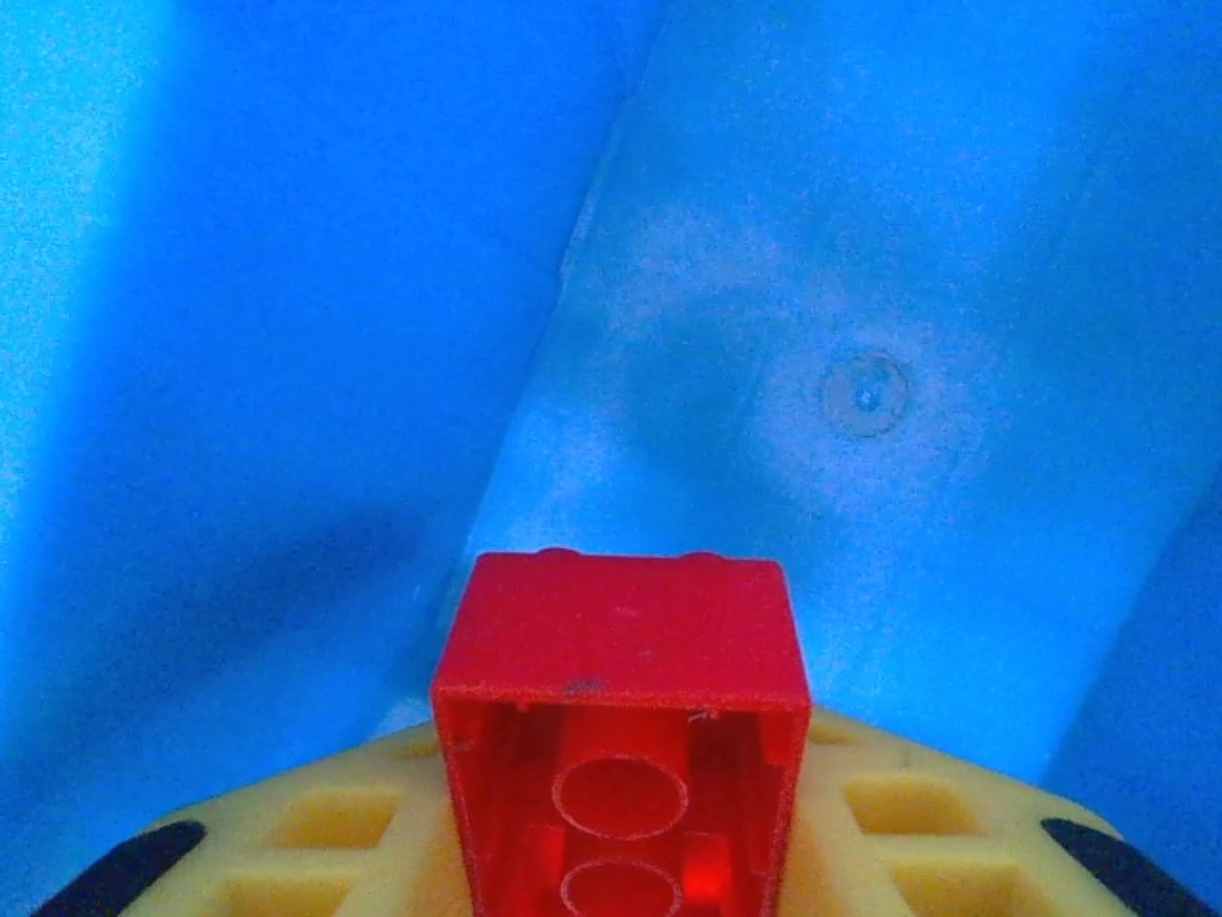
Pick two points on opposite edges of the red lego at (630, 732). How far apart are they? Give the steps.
Actual span ~ 3.0 cm
Edges: (440, 732), (804, 732)
Apparent span = 804 - 440 = 364 px
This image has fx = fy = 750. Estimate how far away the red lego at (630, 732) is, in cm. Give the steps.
Depth = focal length * actual span / apparent span = 750 * 3.0 / 364 = 6.2 cm
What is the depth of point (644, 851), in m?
0.072
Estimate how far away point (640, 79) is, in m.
0.139
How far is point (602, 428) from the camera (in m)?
0.147
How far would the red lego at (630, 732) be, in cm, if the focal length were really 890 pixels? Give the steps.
Depth = focal length * actual span / apparent span = 890 * 3.0 / 364 = 7.3 cm
